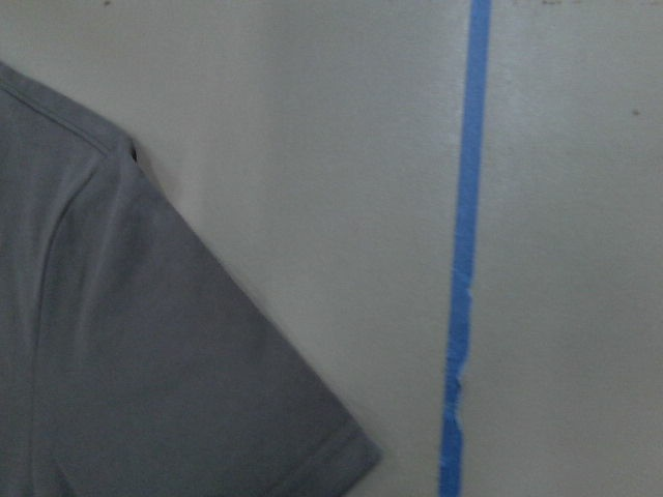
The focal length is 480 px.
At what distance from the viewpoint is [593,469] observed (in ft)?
0.689

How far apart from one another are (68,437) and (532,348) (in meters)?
0.234

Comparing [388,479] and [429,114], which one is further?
[429,114]

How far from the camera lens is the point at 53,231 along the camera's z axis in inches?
10.41

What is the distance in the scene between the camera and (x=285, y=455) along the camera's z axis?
23.0cm

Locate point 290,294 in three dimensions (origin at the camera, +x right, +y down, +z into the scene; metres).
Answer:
(-0.021, 0.024, 0.242)

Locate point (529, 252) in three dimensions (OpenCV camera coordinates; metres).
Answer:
(0.094, 0.002, 0.228)

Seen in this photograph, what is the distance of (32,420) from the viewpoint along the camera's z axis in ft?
0.810

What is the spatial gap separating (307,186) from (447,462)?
14.9 cm

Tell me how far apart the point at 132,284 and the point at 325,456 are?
133 mm

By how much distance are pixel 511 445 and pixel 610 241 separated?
0.344 ft

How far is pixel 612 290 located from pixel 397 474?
0.131 metres

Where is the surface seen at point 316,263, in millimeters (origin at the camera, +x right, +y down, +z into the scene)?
(-8, 8, 243)

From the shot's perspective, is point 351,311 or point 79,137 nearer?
point 351,311

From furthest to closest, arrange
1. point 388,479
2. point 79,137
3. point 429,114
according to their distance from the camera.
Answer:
point 79,137 > point 429,114 > point 388,479

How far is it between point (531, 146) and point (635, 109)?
5.2 centimetres

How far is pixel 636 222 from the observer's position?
8.79 inches

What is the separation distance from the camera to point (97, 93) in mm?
277

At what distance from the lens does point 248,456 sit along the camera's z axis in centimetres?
23.2

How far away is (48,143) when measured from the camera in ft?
0.904

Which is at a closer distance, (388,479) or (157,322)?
(388,479)

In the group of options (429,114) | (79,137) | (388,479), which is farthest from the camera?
(79,137)

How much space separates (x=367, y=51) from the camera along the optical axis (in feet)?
0.843
